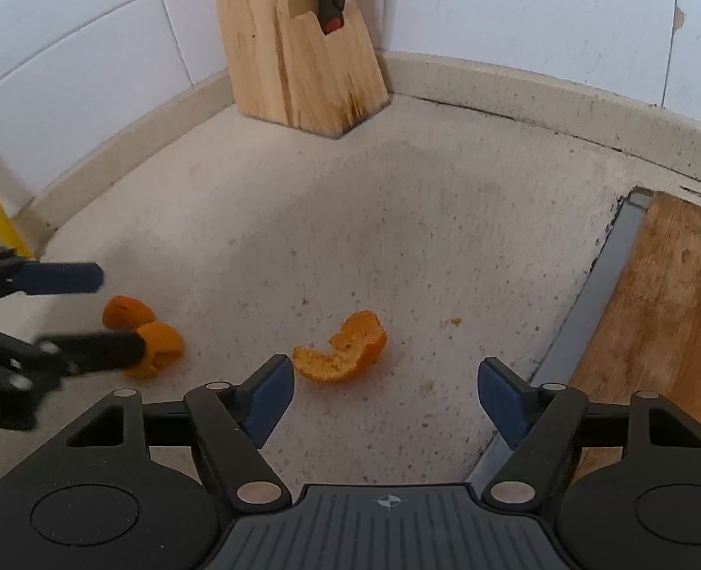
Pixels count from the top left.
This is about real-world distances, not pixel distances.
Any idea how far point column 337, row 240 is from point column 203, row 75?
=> It's about 328 mm.
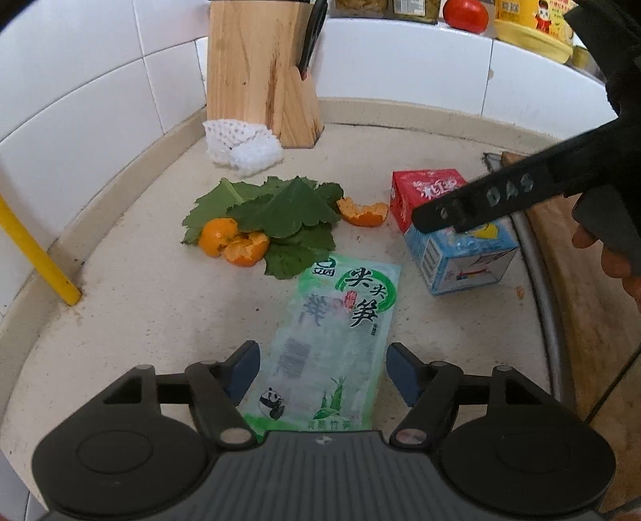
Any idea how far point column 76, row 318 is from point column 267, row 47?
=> It's about 348 mm.
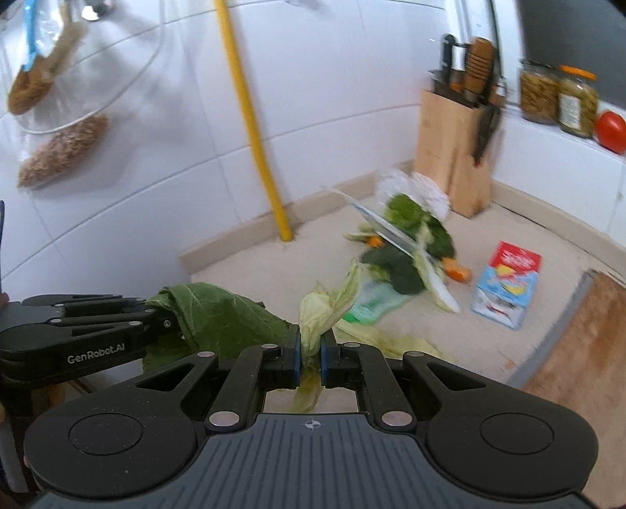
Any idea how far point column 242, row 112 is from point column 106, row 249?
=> It's about 319 mm.
